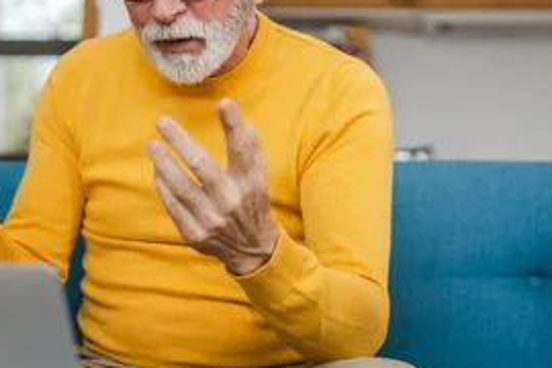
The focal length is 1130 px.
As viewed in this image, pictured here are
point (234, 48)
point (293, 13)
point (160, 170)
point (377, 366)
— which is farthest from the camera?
point (293, 13)

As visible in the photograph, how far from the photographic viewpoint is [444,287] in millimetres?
1723

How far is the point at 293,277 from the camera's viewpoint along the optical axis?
115 cm

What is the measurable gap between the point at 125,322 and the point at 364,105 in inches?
16.3

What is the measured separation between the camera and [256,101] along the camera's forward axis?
1.50m

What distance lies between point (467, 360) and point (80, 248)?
0.61m

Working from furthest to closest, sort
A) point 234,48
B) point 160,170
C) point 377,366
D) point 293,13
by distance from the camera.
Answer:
point 293,13 > point 234,48 > point 377,366 > point 160,170

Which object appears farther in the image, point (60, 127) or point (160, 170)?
point (60, 127)

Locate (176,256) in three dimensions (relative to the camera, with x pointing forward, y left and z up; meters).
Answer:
(1.46, 0.13, -0.09)

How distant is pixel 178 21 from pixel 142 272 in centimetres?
33

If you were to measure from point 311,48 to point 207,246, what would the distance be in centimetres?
55

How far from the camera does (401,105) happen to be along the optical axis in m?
5.55

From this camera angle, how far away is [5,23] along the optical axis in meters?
4.57

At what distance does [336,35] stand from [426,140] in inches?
28.0

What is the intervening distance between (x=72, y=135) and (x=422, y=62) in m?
4.16

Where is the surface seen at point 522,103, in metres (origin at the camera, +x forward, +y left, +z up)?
(5.55, -1.18, 0.39)

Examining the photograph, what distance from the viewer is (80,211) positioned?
1614 mm

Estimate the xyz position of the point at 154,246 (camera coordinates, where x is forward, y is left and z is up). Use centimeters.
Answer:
(147, 16, -8)

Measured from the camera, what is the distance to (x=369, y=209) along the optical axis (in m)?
1.35

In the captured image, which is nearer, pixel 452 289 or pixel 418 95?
pixel 452 289

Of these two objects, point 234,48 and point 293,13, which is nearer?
point 234,48

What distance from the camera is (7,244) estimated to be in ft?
4.65

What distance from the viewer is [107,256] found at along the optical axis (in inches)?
59.6
